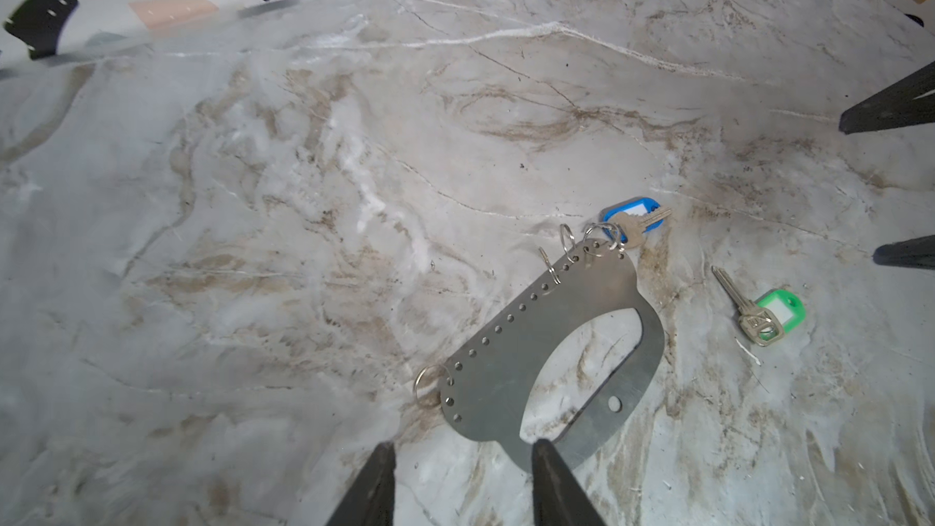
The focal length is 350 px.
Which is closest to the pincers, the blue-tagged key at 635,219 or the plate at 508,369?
plate

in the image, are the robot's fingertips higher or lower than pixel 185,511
higher

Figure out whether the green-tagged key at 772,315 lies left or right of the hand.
right

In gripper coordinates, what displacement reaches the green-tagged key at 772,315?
right by 8.1 inches / down by 1.5 inches / forward by 4.9 inches

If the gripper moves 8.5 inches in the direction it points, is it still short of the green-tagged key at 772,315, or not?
no

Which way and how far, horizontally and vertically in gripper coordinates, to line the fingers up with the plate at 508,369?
right by 1.1 inches / down by 1.9 inches

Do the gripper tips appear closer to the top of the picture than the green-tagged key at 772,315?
no

